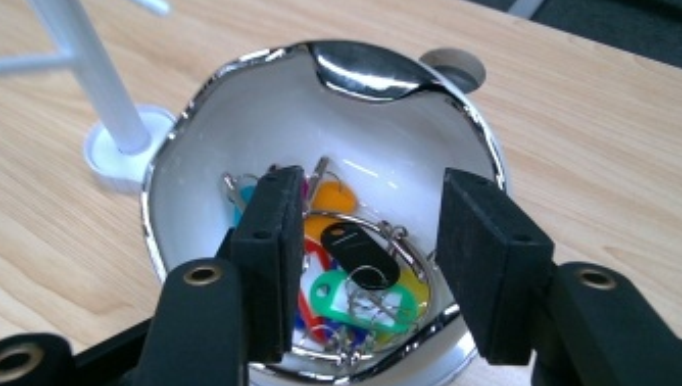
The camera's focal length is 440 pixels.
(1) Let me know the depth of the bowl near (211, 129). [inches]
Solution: 7.4
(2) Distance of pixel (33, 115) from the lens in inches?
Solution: 11.9
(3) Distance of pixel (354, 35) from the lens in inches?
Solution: 13.5
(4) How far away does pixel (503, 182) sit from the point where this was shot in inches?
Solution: 5.7
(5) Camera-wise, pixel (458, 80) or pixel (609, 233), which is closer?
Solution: pixel (609, 233)
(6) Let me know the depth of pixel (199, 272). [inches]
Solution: 2.9
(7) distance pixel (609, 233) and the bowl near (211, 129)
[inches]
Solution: 8.6
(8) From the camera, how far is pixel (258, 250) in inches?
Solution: 3.0
